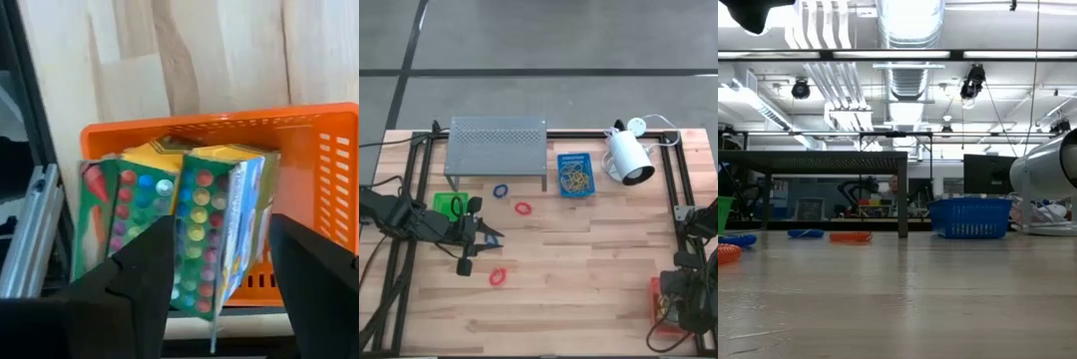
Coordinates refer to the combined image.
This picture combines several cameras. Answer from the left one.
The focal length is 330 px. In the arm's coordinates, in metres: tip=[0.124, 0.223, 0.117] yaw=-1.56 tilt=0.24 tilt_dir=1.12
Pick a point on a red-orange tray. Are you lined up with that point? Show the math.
Red-orange tray: at (319, 114)
Going straight down, the gripper lands at: (242, 198)
Error right in the picture ≈ 0.034 m
Error up in the picture ≈ 0.037 m
Picture right, in the arm's axes = (cos(yaw), sin(yaw)) = (cos(-1.56), sin(-1.56)) = (0.011, -1.000)
Picture up, in the arm's axes = (-sin(yaw), cos(yaw)) = (1.000, 0.011)
Move = error right × picture right + error up × picture up = 0.034 × (0.011, -1.000) + 0.037 × (1.000, 0.011) = (0.037, -0.034) m
Target = tip + move = (0.124, 0.223) + (0.037, -0.034) = (0.161, 0.189) m
Length of the move = √(0.037² + (-0.034)²) = 0.050 m
Lined up (within 0.02 m)? 0.050 ≥ 0.02, so no
